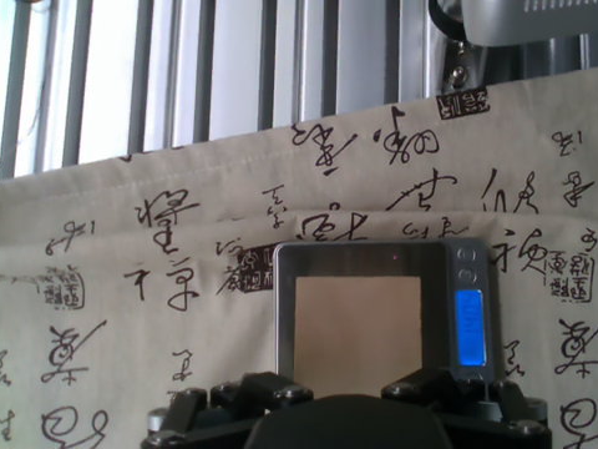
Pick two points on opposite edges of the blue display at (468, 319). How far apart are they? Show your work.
Real span ≈ 4.2 cm
Edges: (467, 291), (472, 366)
Span in the image = √((472 - 467)² + (366 - 291)²) = 75 px
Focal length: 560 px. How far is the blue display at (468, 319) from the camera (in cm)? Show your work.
Depth = focal length · real span / span in the image = 560 · 4.2 / 75 = 31.4 cm
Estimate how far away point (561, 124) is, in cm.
34.7
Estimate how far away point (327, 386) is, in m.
0.259
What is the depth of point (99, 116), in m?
0.349
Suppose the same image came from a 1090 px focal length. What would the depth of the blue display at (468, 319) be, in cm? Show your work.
Depth = focal length · real span / span in the image = 1090 · 4.2 / 75 = 61.0 cm
